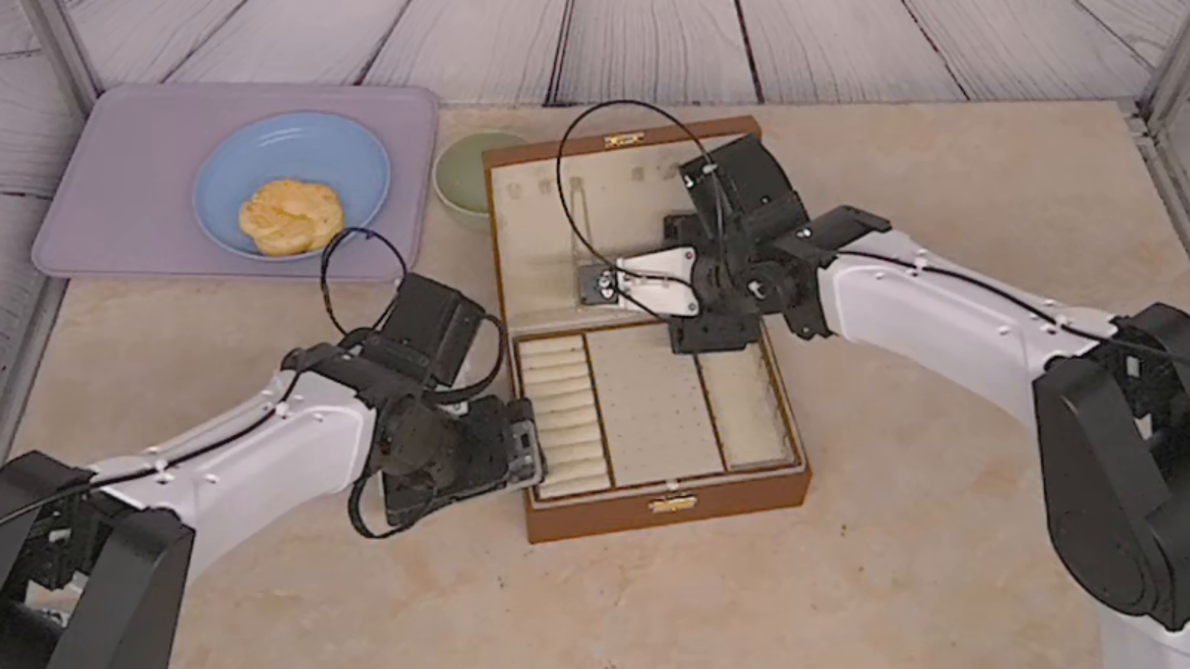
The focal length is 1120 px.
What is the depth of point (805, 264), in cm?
69.6
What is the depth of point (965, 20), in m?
1.182
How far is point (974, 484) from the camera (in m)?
0.946
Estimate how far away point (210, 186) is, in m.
1.143
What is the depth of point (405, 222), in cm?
113.6
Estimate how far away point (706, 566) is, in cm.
90.8
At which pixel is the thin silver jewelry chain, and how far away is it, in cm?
(340, 575), 90.3 cm
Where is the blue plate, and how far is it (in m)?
(282, 143), 1.190 m
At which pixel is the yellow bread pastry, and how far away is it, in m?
(286, 216), 1.096 m
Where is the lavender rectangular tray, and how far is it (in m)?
(151, 142), 1.208 m
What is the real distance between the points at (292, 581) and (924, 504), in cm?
52.1
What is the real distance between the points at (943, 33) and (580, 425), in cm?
59.6
